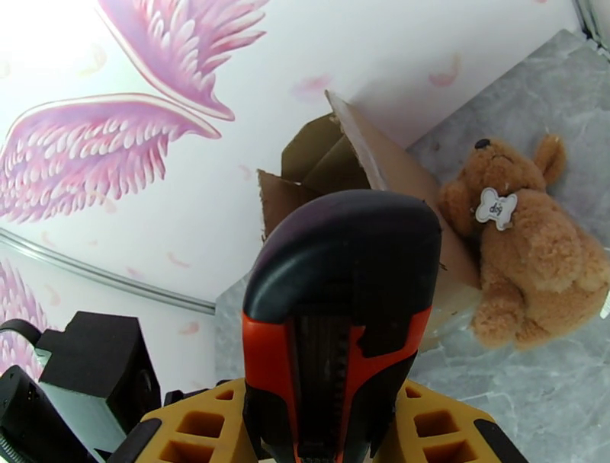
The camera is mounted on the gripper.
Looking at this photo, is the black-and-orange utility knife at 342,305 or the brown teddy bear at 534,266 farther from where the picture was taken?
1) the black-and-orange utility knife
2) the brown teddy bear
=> 2
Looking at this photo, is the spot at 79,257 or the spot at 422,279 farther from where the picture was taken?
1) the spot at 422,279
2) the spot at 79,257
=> 2
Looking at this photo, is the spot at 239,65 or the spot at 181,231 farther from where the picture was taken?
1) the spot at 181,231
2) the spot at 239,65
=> 1
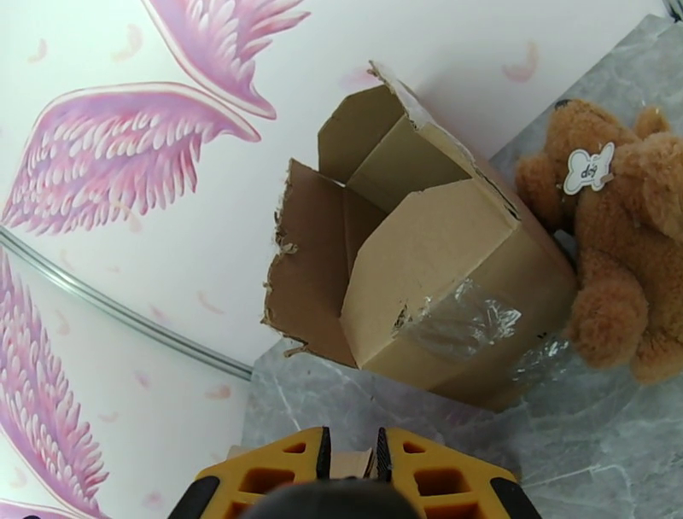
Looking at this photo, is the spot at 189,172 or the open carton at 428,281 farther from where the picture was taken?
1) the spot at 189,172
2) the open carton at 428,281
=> 1
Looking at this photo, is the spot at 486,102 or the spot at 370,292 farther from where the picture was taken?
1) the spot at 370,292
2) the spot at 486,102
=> 2
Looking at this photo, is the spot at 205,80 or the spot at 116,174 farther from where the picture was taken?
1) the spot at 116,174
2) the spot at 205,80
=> 1
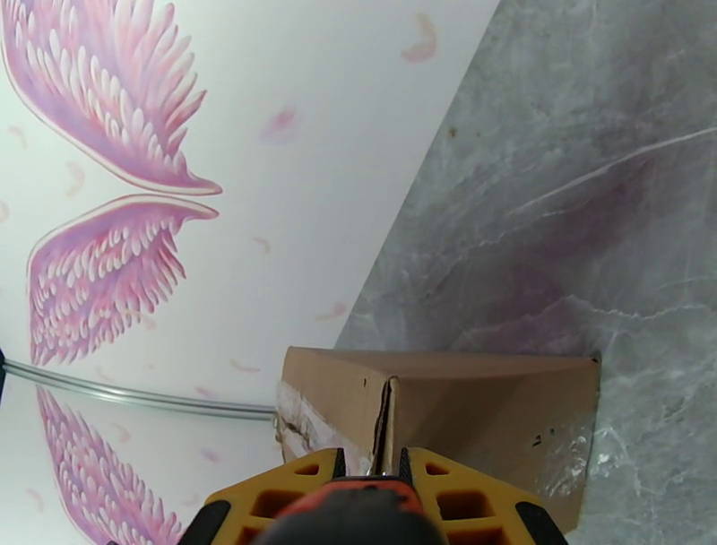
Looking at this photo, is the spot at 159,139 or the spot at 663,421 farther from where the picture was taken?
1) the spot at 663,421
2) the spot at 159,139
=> 2
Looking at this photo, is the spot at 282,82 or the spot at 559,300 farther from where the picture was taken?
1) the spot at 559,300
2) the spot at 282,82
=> 2
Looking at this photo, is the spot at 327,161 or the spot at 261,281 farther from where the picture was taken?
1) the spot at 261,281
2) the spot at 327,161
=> 1
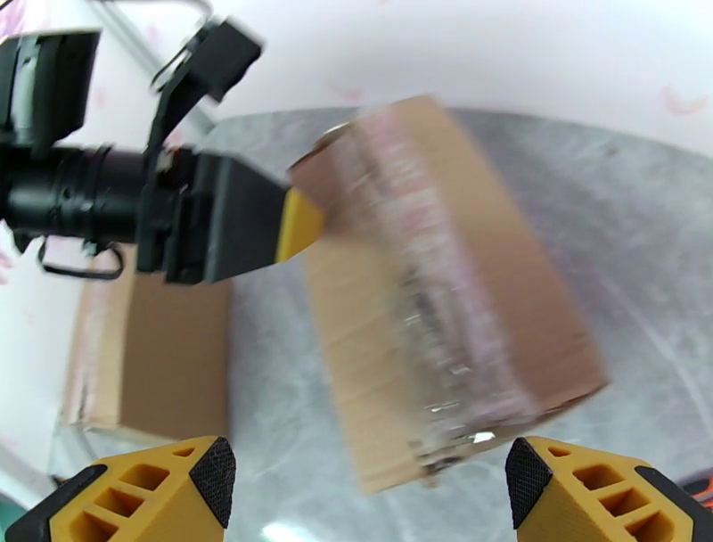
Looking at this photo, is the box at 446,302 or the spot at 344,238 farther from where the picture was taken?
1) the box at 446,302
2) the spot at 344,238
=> 2
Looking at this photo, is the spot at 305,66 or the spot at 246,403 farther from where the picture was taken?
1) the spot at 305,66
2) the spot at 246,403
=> 1
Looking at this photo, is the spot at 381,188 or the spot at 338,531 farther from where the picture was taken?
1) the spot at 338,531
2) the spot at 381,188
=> 1
